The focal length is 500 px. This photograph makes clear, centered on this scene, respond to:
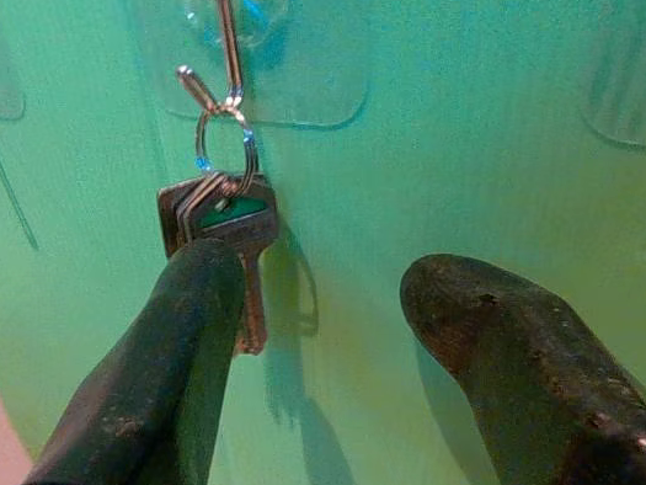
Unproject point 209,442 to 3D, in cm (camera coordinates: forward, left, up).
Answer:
(7.3, 1.7, -3.0)

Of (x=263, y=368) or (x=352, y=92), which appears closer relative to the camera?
(x=352, y=92)

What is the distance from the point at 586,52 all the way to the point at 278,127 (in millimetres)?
59

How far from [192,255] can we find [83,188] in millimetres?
62

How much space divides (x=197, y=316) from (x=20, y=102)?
0.105 metres

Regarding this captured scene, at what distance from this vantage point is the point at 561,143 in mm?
84

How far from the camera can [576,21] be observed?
76 millimetres

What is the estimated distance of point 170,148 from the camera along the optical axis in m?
0.120

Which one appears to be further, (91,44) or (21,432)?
(21,432)

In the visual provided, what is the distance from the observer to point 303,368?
0.141 meters

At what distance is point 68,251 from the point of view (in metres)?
0.159

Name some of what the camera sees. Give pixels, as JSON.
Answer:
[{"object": "clear stick-on hook", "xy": [227, 26]}]

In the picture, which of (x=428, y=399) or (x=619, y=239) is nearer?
(x=619, y=239)

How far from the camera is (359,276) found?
0.116m

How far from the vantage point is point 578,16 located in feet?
0.248

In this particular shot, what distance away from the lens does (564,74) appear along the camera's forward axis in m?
0.080

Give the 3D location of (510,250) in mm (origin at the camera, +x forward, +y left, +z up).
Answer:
(93, -35, -2)

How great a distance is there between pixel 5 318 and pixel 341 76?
0.595ft
